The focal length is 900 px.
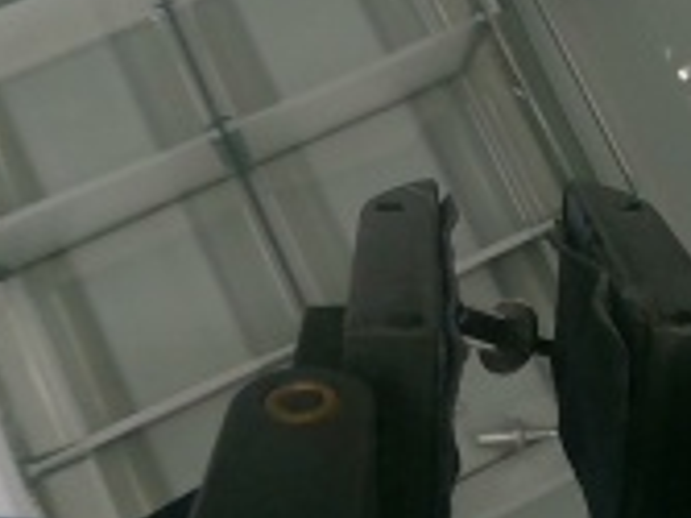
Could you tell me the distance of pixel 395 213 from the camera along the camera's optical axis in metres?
0.099

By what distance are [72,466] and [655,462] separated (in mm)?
180

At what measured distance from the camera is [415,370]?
0.245 ft

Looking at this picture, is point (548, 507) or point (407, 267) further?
point (548, 507)

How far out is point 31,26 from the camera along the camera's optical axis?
0.724ft

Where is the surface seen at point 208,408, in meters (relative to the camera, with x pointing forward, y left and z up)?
(0.230, 0.033, -0.037)

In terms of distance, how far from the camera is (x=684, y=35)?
0.231 meters

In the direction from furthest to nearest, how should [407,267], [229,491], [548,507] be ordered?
1. [548,507]
2. [407,267]
3. [229,491]

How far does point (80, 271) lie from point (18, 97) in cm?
4.8

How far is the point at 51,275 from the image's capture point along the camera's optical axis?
231mm

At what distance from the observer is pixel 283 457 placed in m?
0.065

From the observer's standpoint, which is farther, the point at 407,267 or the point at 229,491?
the point at 407,267

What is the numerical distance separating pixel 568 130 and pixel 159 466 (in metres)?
0.131

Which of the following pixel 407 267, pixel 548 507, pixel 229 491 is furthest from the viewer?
pixel 548 507

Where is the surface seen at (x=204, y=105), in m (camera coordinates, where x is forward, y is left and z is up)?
(0.236, 0.036, 0.040)

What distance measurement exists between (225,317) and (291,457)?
169 mm

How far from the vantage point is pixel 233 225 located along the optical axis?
0.233 m

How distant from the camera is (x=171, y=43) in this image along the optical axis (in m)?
0.237

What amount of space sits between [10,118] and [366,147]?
0.299 ft

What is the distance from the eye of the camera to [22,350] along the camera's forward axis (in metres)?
0.231

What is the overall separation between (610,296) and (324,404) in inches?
1.20

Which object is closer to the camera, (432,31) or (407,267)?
(407,267)

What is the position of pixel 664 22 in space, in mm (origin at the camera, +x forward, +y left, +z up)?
(230, -85, 63)
